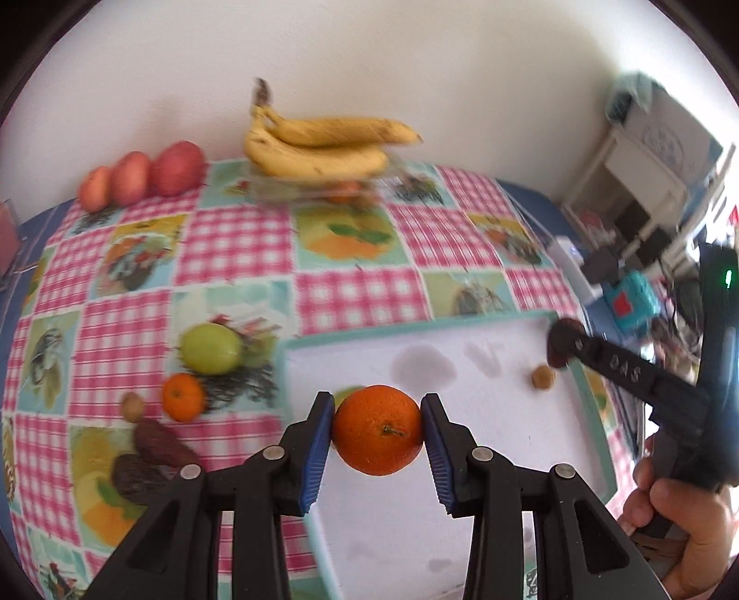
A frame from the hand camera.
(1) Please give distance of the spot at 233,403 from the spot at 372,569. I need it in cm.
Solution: 16.2 cm.
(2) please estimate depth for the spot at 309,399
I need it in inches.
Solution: 8.1 in.
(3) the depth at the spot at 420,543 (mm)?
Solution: 163 mm.
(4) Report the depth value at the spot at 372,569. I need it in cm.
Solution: 14.7 cm.
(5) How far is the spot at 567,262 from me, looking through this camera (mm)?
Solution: 365 mm.
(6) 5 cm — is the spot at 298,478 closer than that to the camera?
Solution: No.
